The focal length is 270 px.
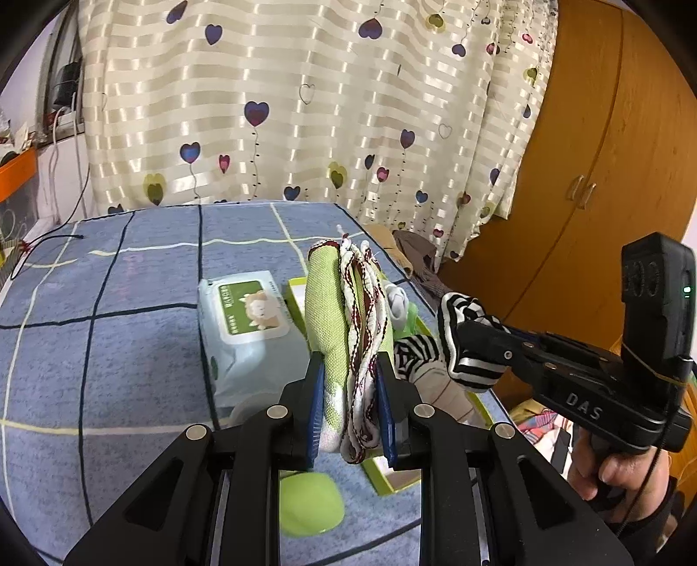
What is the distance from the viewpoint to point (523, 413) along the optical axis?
0.72 meters

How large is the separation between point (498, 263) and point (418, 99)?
2.214 feet

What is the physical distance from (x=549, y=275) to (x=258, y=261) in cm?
92.8

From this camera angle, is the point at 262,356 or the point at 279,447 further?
the point at 262,356

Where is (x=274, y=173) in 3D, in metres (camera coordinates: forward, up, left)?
(0.617, 0.303, 0.182)

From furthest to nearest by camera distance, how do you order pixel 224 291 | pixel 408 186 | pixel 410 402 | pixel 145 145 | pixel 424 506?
pixel 408 186, pixel 145 145, pixel 224 291, pixel 410 402, pixel 424 506

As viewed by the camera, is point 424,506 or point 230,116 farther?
point 230,116

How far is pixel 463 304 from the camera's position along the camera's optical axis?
17.5 cm

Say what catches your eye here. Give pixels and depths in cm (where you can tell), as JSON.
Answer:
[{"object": "blue checked bed cover", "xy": [109, 348]}, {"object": "wooden wardrobe", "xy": [610, 153]}, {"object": "green lid", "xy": [309, 505], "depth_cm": 13.9}]

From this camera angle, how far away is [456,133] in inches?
27.46

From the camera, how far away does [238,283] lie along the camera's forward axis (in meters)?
0.28

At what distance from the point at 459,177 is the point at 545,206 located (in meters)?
0.34

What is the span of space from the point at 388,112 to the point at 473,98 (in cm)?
29.4

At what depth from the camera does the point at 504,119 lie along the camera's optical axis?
648 mm

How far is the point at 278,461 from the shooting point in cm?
6.6

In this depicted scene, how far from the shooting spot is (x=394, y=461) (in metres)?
0.07

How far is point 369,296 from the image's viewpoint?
0.411ft

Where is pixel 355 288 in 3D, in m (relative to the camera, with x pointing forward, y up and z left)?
(0.127, 0.002, -0.004)
